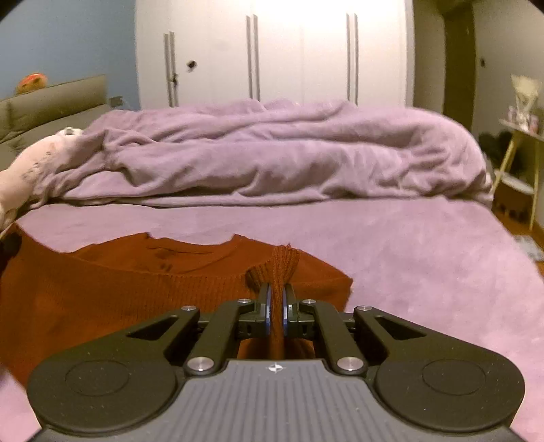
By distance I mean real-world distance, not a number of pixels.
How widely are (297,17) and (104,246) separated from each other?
2.08 m

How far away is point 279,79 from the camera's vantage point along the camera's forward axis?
1799 millimetres

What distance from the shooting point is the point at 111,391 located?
3.9 centimetres

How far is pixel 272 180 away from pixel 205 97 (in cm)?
193.7

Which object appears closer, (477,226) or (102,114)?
(477,226)

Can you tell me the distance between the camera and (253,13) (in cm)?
150.2

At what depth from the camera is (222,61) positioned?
1.79 m

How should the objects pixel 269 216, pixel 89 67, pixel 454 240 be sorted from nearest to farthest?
pixel 454 240 → pixel 269 216 → pixel 89 67

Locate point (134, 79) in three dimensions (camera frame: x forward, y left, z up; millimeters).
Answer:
(1908, 1413, 1508)

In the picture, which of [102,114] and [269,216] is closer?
[269,216]

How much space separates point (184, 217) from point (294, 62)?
1.82 metres

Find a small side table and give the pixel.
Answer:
(525, 131)

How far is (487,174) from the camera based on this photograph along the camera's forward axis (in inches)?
19.03

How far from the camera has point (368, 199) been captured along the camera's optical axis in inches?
19.59

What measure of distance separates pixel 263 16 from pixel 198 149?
5.947ft

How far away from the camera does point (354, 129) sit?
1.869 feet

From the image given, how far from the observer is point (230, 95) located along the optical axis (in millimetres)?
1946

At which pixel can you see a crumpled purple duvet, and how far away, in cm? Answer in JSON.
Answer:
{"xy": [272, 153], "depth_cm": 51.6}

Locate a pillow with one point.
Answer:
[31,164]

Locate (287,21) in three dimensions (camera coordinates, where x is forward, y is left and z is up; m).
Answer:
(1.506, -0.089, 1.654)
